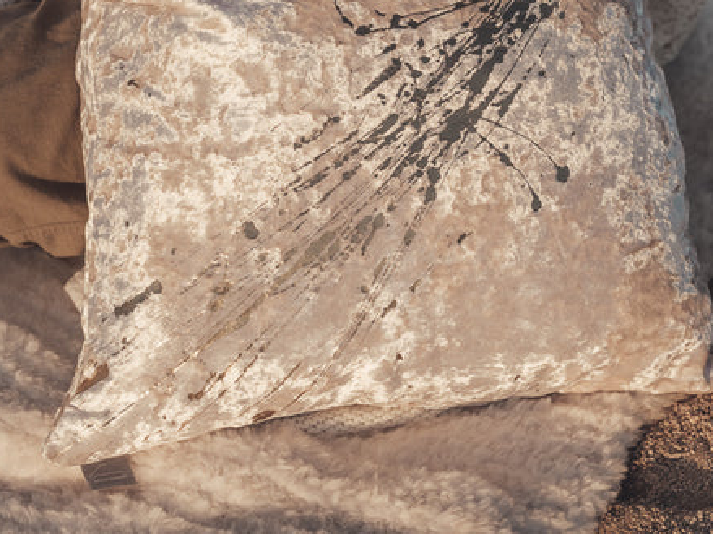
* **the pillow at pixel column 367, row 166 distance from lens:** 35.8 in
